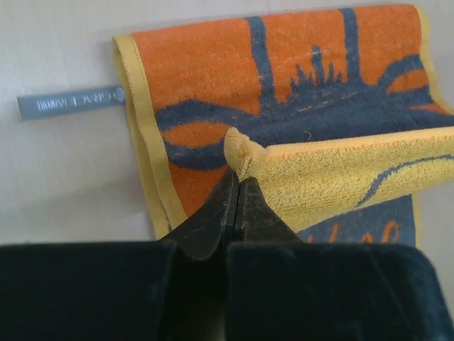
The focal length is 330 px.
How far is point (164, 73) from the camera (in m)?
0.200
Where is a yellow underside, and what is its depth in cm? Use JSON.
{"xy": [378, 162], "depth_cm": 17.7}
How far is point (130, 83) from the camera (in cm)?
19.3
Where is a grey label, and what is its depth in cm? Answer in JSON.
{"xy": [70, 102], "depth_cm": 18.1}
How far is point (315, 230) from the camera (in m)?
0.269
